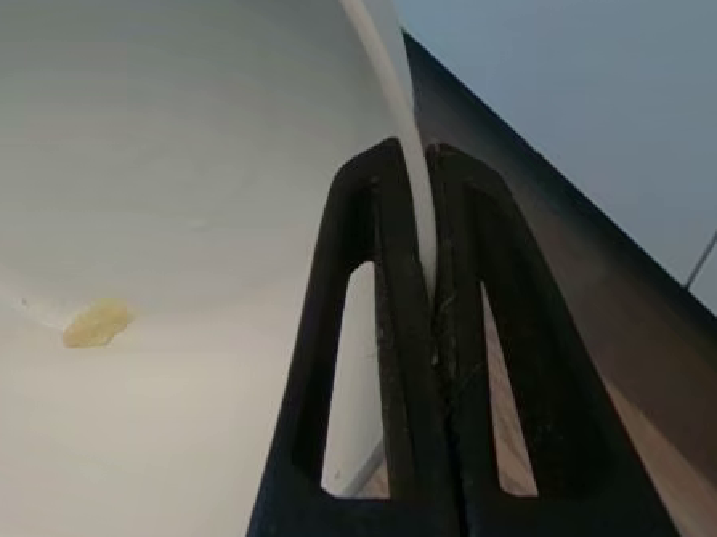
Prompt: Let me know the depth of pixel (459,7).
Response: The distance between the lens and pixel (459,7) is 36.7 in.

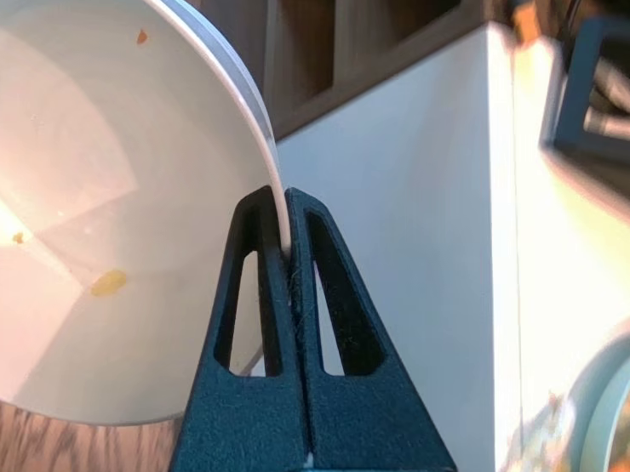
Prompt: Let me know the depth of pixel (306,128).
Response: The distance between the lens and pixel (306,128) is 19.6 in.

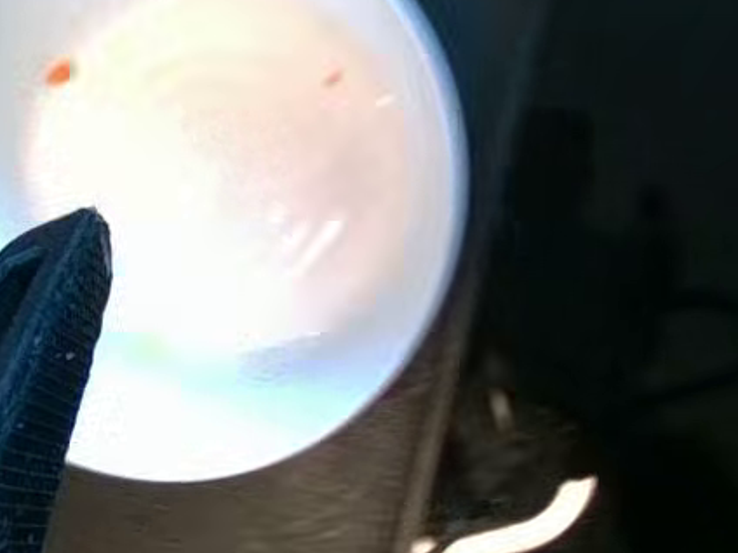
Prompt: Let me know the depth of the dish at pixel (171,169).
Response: The distance between the lens and the dish at pixel (171,169) is 10.6 in.

